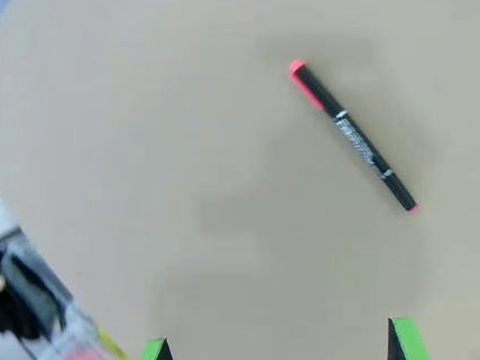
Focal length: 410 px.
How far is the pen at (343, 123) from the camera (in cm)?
28.9
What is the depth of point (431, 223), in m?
0.29
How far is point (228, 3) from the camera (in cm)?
26.3
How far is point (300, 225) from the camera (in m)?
0.31
